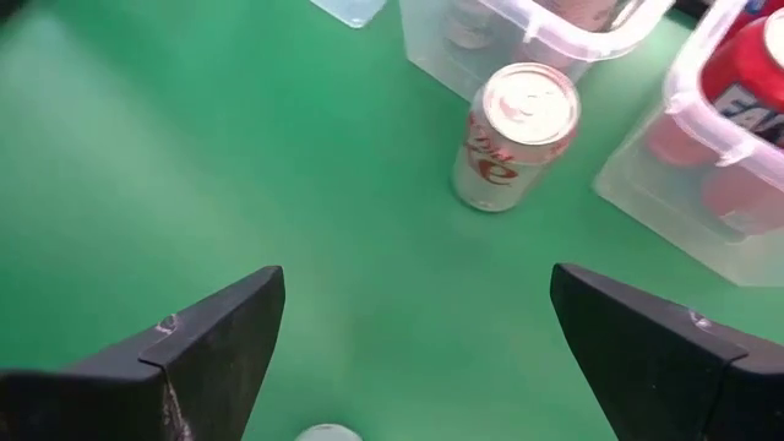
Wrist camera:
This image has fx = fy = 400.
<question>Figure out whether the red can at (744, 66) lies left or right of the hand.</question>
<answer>Right, no doubt.</answer>
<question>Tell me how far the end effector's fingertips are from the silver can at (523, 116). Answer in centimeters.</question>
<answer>Close to 15.8 cm.</answer>
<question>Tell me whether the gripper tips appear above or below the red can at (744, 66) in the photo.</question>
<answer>In the photo, the gripper tips are below the red can at (744, 66).</answer>
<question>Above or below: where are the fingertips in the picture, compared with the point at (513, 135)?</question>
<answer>The fingertips appear below the point at (513, 135) in the picture.</answer>
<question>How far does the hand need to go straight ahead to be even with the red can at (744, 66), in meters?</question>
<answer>0.169 m along the approach axis.</answer>
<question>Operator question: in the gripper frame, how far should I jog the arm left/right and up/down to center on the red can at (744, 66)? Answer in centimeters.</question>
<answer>Shift 21.1 cm to the right and 5.9 cm up.</answer>
